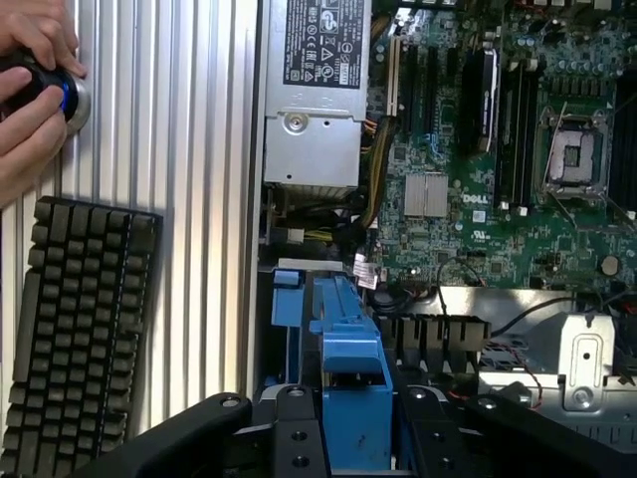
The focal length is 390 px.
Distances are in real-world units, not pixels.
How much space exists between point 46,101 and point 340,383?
0.39m

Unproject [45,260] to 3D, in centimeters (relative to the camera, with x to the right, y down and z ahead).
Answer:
(-27.6, 1.7, 39.2)

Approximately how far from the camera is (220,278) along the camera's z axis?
0.43 metres

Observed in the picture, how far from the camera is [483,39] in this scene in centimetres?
35.0

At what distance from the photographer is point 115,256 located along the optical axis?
0.39 metres

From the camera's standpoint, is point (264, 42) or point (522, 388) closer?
point (264, 42)

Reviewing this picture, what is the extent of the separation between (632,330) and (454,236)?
0.22 metres

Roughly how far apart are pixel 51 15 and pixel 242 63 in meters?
0.18

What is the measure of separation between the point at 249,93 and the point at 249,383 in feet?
1.00

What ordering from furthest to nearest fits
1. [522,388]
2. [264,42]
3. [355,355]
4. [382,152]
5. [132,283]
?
[132,283] > [382,152] > [522,388] > [264,42] > [355,355]

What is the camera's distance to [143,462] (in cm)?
8.3

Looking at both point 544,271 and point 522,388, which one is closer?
point 522,388

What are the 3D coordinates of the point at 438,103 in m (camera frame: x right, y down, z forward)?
(0.126, -0.146, 0.406)

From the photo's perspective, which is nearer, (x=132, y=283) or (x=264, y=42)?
(x=264, y=42)

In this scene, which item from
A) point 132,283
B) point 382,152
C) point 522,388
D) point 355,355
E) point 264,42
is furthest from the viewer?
point 132,283

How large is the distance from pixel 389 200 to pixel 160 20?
312mm

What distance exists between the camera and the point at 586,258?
1.373ft

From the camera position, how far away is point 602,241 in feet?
1.37

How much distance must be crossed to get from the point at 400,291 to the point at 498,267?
0.353 feet

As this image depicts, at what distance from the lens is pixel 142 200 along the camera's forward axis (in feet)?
1.40

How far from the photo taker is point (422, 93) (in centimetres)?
40.4

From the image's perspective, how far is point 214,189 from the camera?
428 millimetres

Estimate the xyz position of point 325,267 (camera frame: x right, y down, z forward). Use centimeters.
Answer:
(0.6, 1.7, 27.2)
